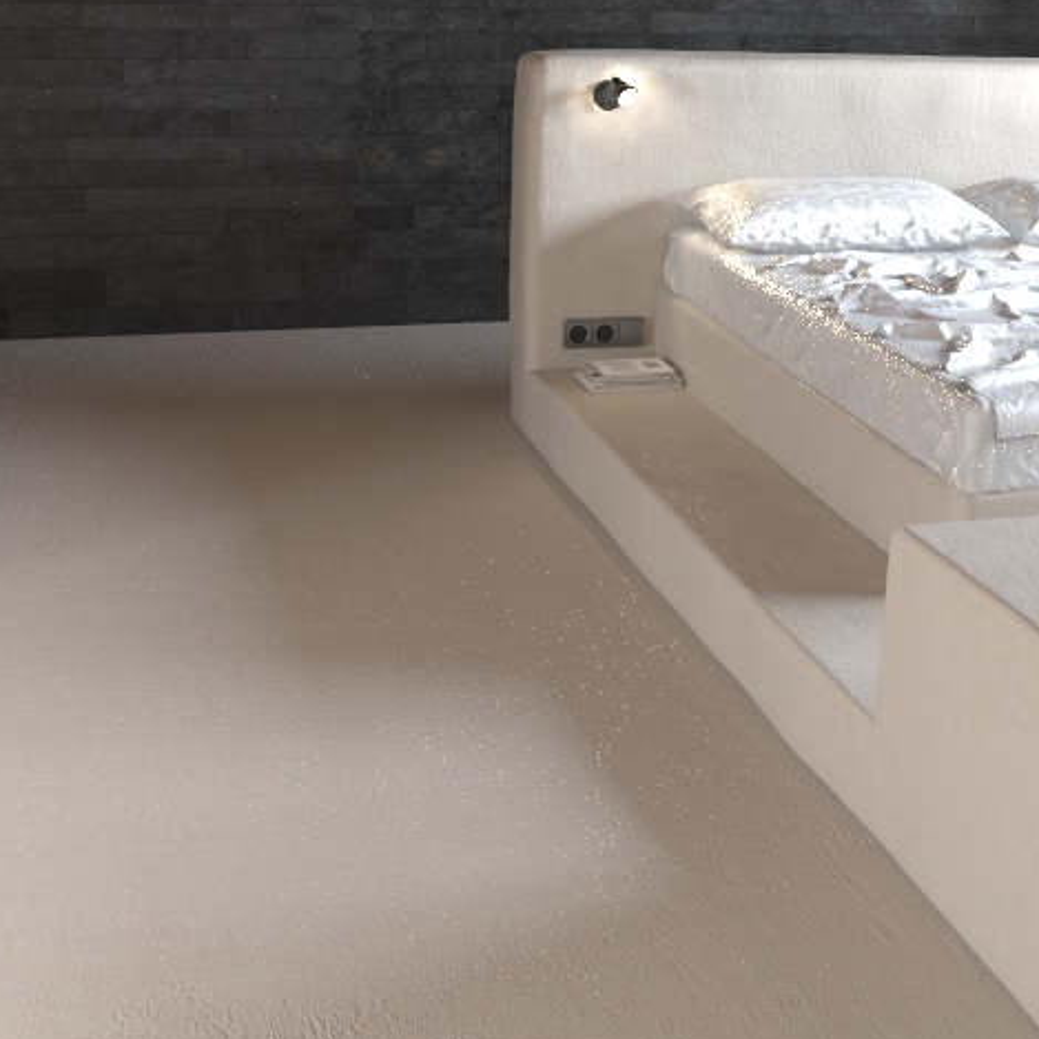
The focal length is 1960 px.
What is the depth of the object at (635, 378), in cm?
560.3
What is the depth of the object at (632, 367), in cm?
560.3
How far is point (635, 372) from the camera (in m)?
5.598
